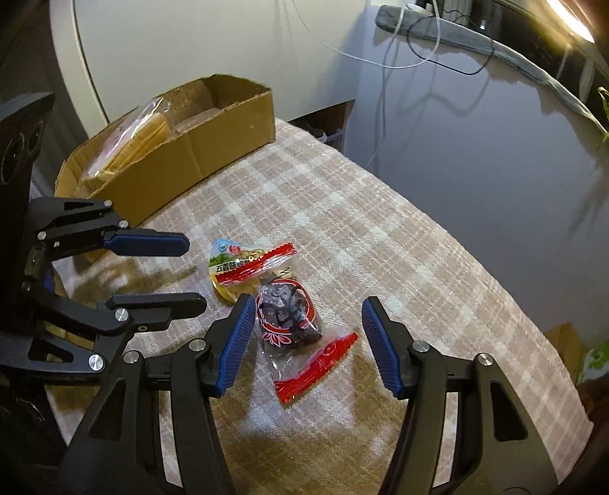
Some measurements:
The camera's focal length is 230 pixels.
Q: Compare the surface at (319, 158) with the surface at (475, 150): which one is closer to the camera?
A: the surface at (319, 158)
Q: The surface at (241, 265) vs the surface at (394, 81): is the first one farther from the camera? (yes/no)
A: no
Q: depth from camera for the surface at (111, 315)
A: 7.5 centimetres
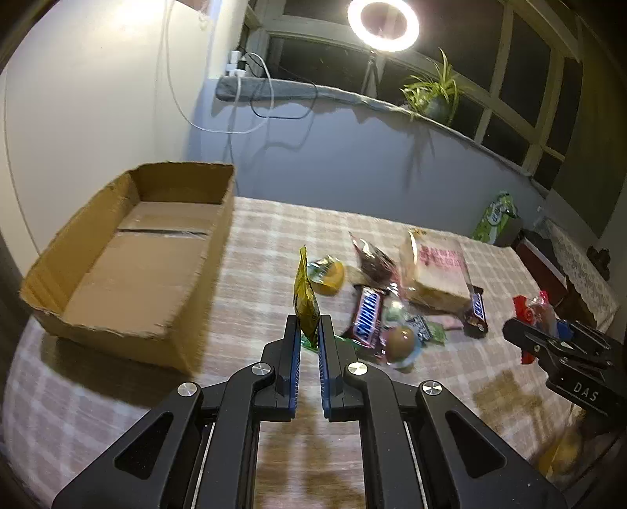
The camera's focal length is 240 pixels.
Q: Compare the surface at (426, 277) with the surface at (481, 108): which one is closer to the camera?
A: the surface at (426, 277)
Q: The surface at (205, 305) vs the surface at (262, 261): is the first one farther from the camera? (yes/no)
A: no
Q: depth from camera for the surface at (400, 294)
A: 24.6 centimetres
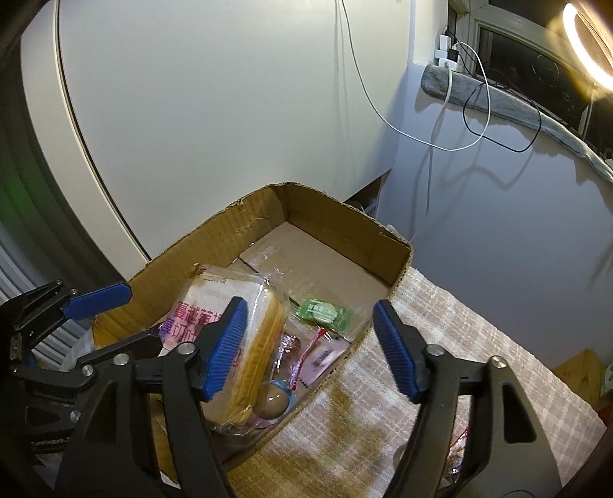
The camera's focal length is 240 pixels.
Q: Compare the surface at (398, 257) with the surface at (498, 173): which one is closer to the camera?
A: the surface at (398, 257)
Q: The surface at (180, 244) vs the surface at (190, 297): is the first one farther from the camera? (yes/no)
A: yes
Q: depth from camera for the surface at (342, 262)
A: 25.1 centimetres
